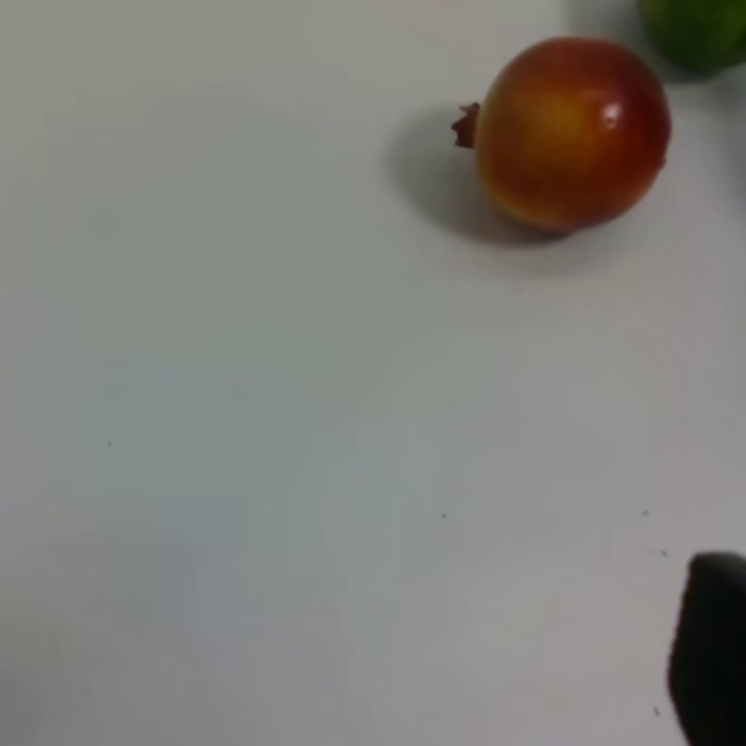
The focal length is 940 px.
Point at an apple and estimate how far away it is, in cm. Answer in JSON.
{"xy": [571, 135], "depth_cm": 38.9}
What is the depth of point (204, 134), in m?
0.48
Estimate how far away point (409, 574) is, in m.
0.36
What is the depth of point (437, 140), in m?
0.47
